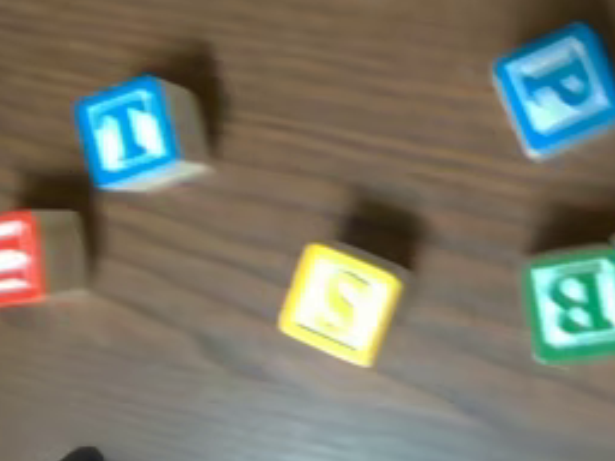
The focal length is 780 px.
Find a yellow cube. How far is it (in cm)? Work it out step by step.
Position in the image: (347, 284)
Endpoints: (294, 282), (390, 320)
Size in the image = √((390 - 294)² + (320 - 282)²) = 103 px
Physical size ≈ 3.2 cm
Depth = focal length × physical size / size in the image = 780 × 3.2 / 103 = 24.2 cm
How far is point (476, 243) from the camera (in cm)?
26.2
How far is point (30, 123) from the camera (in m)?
0.29
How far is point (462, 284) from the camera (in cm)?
26.3
